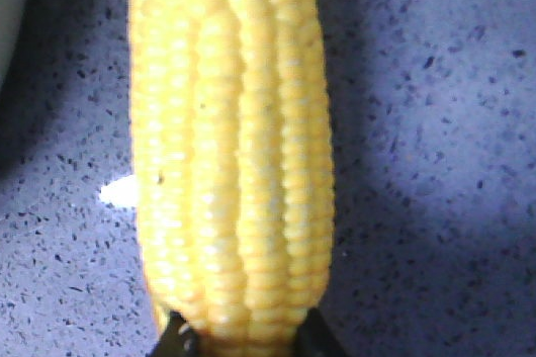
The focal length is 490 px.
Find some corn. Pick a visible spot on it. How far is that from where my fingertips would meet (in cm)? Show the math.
Where the fingertips would meet: at (237, 344), depth ≈ 11.7 cm
Corn: at (229, 96), depth ≈ 8.8 cm
Forward = object depth − fingertip depth = 8.8 − 11.7 = -2.9 cm
Right of the fingertips ≈ -0.2 cm
Down from the fingertips ≈ -5.2 cm
Distance = √(forward² + right² + down²) = √((-2.9)² + (-0.2)² + (-5.2)²) = 6.0 cm
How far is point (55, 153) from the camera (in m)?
0.156
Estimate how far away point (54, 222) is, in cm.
16.1
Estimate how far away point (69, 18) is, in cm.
14.8
